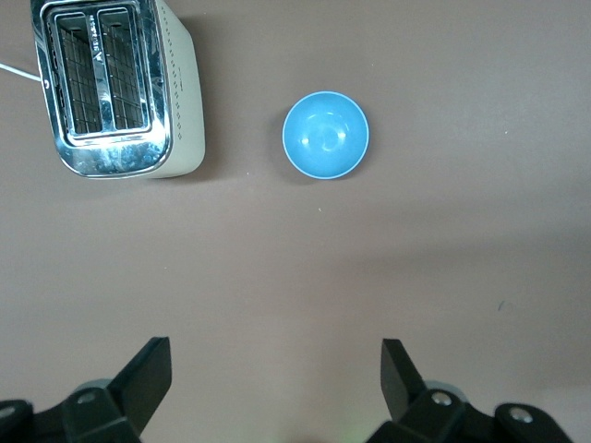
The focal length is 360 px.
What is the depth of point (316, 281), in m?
0.65
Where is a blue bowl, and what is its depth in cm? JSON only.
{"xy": [325, 126], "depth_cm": 58.9}
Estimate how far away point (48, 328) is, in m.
0.67
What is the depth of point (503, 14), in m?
0.58
